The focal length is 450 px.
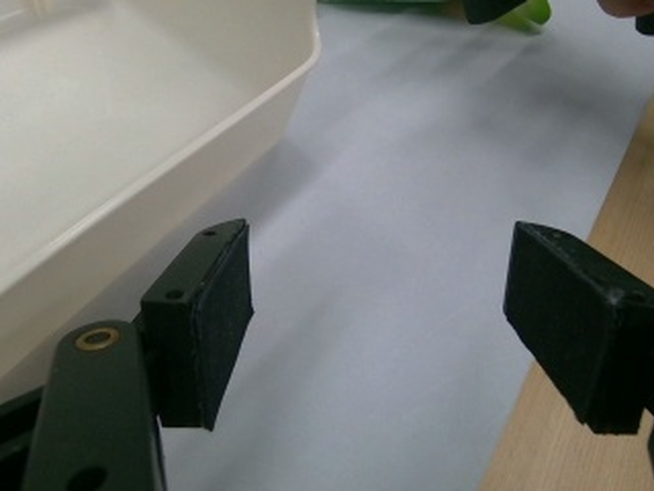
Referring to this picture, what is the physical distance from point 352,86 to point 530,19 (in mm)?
176

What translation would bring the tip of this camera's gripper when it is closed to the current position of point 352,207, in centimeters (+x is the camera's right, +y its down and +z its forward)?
(0.0, -1.9, 8.8)

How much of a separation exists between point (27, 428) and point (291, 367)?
0.328 feet

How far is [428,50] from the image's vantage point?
0.278 m

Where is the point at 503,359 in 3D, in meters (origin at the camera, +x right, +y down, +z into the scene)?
(0.073, 0.047, 0.181)

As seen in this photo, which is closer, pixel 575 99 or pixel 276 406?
pixel 276 406

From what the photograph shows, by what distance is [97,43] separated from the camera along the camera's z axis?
208 millimetres

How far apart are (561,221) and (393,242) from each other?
0.332ft

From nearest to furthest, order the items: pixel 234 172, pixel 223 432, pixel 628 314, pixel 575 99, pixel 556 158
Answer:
pixel 628 314, pixel 223 432, pixel 234 172, pixel 556 158, pixel 575 99

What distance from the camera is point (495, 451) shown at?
170mm

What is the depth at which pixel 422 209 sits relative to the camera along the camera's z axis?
21.0 centimetres

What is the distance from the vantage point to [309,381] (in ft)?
0.513

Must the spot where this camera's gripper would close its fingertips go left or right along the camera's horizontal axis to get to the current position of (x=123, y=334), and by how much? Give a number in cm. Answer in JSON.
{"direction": "left", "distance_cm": 4.4}

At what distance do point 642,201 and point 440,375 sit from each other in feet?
0.681

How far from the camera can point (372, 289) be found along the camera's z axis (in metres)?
0.182

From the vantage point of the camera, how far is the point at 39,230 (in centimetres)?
15.7

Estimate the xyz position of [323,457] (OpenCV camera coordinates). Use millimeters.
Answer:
(-1, 69, 145)

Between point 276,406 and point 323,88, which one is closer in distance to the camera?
point 276,406

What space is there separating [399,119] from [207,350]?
194mm

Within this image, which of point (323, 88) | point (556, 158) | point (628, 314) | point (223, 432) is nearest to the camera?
point (628, 314)

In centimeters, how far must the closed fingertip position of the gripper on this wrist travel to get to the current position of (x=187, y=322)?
5.5

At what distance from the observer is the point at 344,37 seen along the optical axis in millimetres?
262

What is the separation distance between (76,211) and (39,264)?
7.1 centimetres

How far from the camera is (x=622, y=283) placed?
0.241 ft

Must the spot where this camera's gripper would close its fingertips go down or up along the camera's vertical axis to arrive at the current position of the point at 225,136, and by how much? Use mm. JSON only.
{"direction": "up", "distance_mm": 36}

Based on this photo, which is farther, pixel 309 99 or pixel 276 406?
pixel 309 99

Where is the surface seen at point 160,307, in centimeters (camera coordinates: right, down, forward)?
(-2.6, 1.0, 7.0)
